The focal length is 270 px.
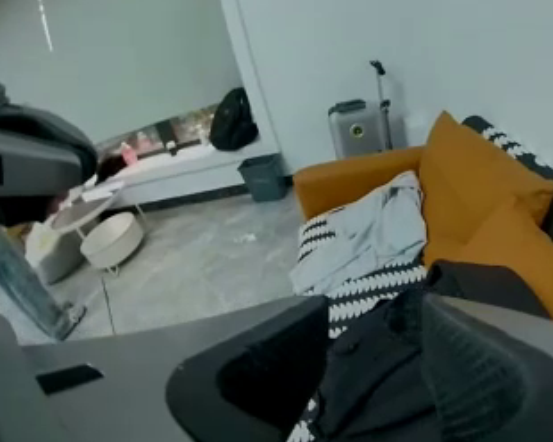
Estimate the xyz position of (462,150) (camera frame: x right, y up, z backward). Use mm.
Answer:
(499, 181, -601)

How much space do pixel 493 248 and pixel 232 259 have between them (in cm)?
150.0

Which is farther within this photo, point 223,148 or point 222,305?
point 223,148

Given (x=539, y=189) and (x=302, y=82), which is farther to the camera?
(x=302, y=82)

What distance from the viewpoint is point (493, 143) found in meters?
0.564

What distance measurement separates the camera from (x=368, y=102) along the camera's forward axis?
5.231 ft

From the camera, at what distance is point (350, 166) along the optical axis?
1.035 metres

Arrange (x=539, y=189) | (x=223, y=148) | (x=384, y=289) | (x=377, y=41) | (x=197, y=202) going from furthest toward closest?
(x=197, y=202)
(x=223, y=148)
(x=377, y=41)
(x=384, y=289)
(x=539, y=189)

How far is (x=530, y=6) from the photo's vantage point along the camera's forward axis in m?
0.296

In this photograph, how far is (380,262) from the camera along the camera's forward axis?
78.4 cm

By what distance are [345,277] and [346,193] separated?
0.381 meters

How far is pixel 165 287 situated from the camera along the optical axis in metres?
1.722

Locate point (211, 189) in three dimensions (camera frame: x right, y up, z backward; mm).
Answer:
(-559, 255, -2405)

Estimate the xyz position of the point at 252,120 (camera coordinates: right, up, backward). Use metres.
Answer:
(-0.204, 0.736, -1.988)

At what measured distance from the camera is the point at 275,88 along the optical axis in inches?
69.55

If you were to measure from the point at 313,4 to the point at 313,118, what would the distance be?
0.776 meters

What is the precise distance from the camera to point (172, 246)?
2076mm

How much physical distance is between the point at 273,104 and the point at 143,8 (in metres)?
1.349

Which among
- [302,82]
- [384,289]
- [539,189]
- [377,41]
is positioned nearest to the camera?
[539,189]

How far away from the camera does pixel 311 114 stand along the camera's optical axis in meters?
1.826

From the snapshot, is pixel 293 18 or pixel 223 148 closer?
pixel 293 18

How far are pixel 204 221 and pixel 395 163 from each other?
64.11 inches

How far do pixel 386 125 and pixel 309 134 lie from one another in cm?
57.5
